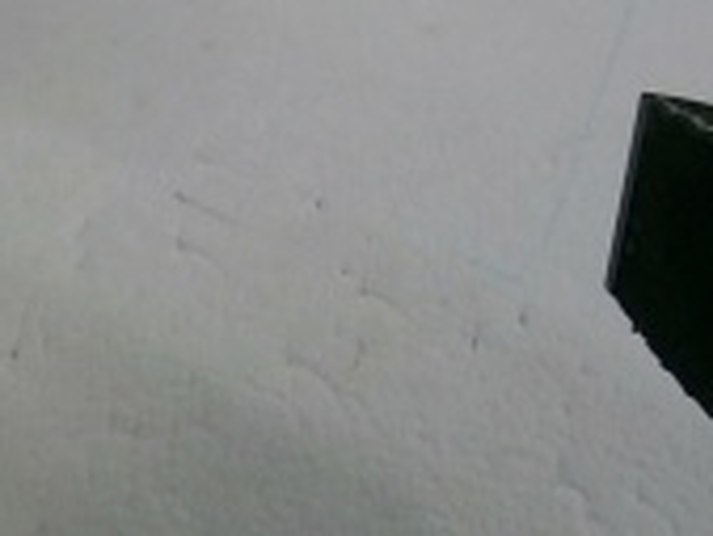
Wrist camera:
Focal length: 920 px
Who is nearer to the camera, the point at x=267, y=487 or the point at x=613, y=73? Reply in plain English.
That would be the point at x=267, y=487.

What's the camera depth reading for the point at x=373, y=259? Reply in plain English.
About 169 mm.

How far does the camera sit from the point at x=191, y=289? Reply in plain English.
Looks like 159 mm.

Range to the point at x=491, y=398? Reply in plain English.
156 mm, roughly.

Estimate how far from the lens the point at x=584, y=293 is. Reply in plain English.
That's 171 mm.

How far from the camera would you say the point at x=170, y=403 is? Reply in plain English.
The depth is 147 mm.

